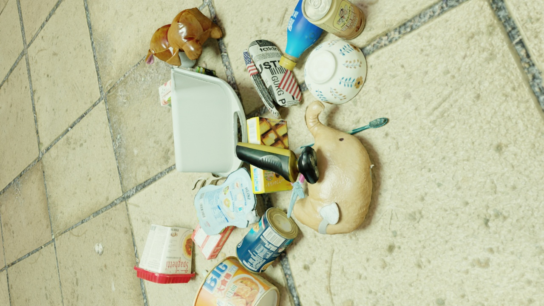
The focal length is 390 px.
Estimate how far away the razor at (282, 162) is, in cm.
65.7
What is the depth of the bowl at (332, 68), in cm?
67.8
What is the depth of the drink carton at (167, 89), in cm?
94.3
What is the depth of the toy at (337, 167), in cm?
66.0
